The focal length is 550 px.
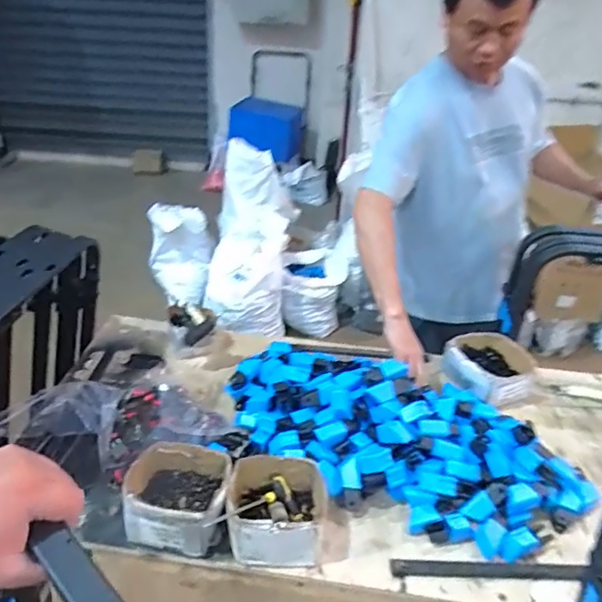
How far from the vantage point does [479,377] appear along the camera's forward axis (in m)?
1.220

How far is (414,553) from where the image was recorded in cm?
90.7

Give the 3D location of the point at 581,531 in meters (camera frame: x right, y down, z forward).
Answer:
(0.460, 0.377, 0.959)

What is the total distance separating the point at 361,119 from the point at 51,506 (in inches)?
104.28

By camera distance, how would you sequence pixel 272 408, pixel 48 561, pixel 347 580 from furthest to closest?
pixel 272 408
pixel 347 580
pixel 48 561

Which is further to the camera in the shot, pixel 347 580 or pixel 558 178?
pixel 558 178

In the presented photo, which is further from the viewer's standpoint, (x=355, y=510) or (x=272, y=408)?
(x=272, y=408)

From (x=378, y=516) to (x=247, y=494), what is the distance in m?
0.223

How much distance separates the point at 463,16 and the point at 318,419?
0.856 meters

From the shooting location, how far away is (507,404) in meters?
1.216

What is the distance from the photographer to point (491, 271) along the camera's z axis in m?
1.484

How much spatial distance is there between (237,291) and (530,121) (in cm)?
156.1

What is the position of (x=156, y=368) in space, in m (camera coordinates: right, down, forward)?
(-0.310, 0.142, 1.180)

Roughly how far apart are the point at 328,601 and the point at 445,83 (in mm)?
1043

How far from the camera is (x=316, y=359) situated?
120.5cm

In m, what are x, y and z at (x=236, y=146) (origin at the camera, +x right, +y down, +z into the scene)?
(-0.334, -0.803, 2.817)

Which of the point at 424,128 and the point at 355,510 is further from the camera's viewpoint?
the point at 424,128

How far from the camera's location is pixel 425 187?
1320 millimetres

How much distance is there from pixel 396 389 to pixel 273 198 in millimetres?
1868

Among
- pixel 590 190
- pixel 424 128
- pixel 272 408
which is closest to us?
pixel 272 408

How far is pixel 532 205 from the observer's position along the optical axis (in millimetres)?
2193

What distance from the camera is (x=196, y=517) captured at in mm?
830

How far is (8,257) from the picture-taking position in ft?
3.536
